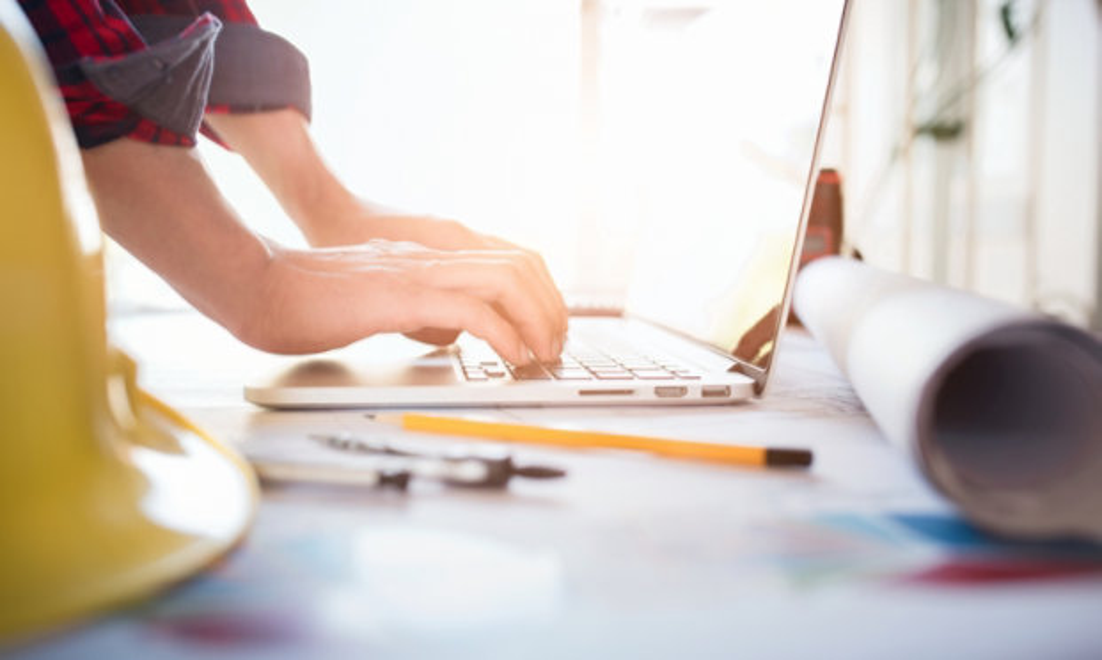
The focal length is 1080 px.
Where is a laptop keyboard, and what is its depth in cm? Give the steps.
Position in the image: (579, 366)
Edge pixels: (462, 366), (700, 373)
Apparent size = √((700 - 462)² + (373 - 366)²) = 238 px
True size ≈ 11.3 cm
Depth = focal length · true size / apparent size = 1080 · 11.3 / 238 = 51.3 cm
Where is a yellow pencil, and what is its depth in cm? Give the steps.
Position in the image: (600, 439)
Edge pixels: (373, 417), (810, 460)
Apparent size = √((810 - 373)² + (460 - 417)²) = 439 px
True size ≈ 15.4 cm
Depth = focal length · true size / apparent size = 1080 · 15.4 / 439 = 37.9 cm
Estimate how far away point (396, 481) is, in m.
0.34
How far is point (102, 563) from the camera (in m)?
0.27
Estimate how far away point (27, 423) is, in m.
0.28
